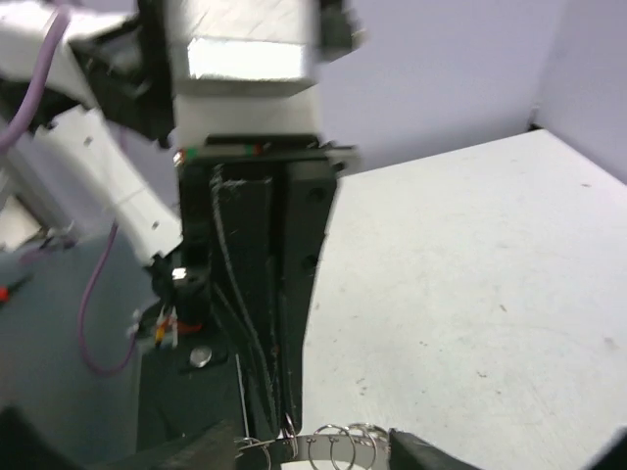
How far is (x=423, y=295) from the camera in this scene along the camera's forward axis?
0.56 meters

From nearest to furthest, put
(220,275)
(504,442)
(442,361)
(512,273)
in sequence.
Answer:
1. (220,275)
2. (504,442)
3. (442,361)
4. (512,273)

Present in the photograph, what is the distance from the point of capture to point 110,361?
55.0 cm

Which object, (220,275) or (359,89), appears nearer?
(220,275)

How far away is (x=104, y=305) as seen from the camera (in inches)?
24.75

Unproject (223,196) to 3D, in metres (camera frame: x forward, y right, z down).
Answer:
(0.138, -0.031, -0.013)

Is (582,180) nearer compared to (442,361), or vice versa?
(442,361)

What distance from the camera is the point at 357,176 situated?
79.4 cm

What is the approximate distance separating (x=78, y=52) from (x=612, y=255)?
27.45 inches

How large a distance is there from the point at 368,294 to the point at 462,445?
22.8 centimetres

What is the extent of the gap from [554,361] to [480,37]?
23.09 inches

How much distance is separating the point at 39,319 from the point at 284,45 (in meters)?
0.70

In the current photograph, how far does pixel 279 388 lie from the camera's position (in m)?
0.16

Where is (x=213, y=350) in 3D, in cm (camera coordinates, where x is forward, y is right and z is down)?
(53.3, -13.7, 16.2)

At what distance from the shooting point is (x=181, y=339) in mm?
554

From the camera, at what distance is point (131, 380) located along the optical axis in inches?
20.63

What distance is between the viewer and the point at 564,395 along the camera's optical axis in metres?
0.44
